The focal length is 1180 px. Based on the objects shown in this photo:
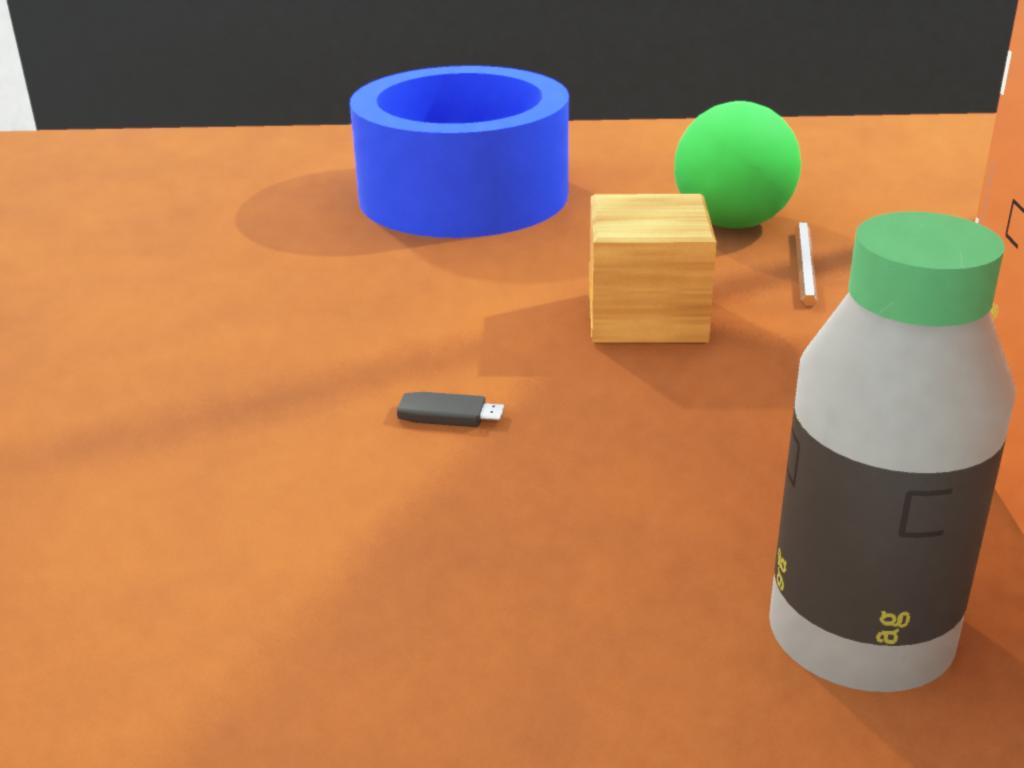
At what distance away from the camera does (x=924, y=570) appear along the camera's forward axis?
26.7 cm

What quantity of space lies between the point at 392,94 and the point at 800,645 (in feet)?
1.180

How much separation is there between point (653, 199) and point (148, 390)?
7.74 inches

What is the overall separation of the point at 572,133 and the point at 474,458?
1.025ft

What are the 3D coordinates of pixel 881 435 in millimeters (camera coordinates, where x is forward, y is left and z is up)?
(251, -78, -11)

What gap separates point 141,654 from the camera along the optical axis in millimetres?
302

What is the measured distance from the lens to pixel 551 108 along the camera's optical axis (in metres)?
0.524

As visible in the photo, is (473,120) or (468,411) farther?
(473,120)

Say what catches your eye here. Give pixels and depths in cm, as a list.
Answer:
- bottle (894, 457): 25.2 cm

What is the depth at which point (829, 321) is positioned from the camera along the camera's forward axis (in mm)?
266

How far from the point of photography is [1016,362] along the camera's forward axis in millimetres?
337

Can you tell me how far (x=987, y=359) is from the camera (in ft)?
0.819

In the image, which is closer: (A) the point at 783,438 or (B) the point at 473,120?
(A) the point at 783,438

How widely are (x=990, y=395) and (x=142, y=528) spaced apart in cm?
23.4

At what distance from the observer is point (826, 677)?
289mm

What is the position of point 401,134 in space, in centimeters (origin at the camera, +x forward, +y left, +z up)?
(50.5, 4.7, 10.7)

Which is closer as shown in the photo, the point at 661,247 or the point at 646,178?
the point at 661,247

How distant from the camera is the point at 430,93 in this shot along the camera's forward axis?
0.576 m
